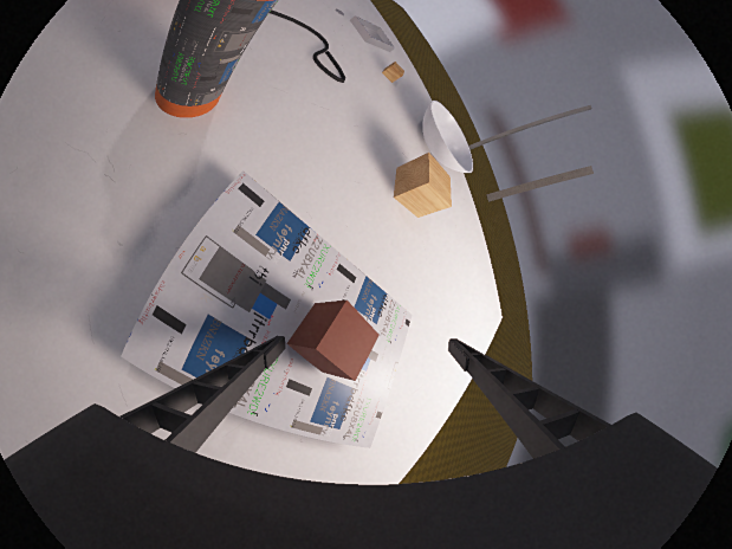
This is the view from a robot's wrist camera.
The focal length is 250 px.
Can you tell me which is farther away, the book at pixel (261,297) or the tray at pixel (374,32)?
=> The tray
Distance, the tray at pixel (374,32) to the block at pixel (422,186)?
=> 469 mm
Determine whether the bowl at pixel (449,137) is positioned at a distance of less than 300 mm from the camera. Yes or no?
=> No
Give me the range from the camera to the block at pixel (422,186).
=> 282 mm
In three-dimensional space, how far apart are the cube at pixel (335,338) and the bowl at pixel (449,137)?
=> 506 mm
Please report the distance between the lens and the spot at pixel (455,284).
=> 403 mm
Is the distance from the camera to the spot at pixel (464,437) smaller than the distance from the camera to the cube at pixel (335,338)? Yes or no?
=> No
